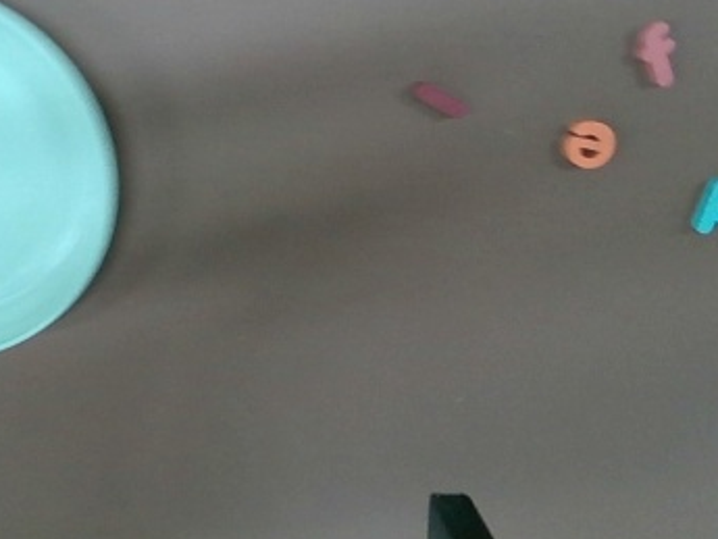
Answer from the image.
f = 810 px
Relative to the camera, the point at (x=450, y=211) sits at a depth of eighteen inches.
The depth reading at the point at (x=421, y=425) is nineteen inches.
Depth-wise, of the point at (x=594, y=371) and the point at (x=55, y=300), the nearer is the point at (x=55, y=300).
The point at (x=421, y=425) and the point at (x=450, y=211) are five inches apart.
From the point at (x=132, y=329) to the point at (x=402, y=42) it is eight inches.
